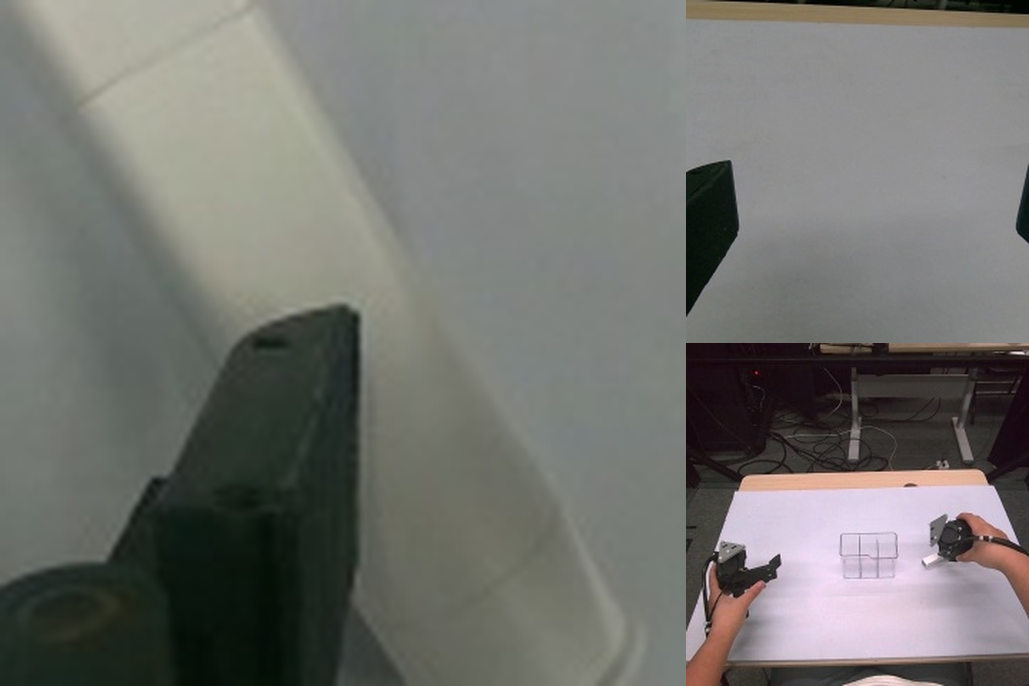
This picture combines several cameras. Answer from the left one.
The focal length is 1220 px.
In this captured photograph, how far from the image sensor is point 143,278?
131 mm

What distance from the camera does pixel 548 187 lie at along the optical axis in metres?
0.143

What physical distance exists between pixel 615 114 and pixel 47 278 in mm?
68

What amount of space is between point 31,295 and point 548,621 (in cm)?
6.2

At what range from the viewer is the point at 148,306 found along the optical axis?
132 millimetres

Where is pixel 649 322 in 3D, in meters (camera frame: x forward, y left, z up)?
(0.149, -0.038, 0.002)

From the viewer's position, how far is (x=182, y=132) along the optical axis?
0.384 ft

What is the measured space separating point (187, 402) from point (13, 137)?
0.033 meters

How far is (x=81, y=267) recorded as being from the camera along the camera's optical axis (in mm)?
129

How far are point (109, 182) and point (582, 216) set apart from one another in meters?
0.057

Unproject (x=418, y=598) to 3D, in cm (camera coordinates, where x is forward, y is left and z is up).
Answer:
(10.3, -0.7, -2.2)

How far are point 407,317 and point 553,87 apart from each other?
0.173ft

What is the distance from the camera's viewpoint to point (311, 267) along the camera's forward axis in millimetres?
102

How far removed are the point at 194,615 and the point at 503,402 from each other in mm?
80

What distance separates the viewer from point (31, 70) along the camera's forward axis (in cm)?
12.4

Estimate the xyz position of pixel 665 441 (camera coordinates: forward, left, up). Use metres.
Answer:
(0.152, -0.041, -0.012)

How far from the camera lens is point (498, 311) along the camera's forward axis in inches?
5.65

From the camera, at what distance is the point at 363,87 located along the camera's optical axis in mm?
136
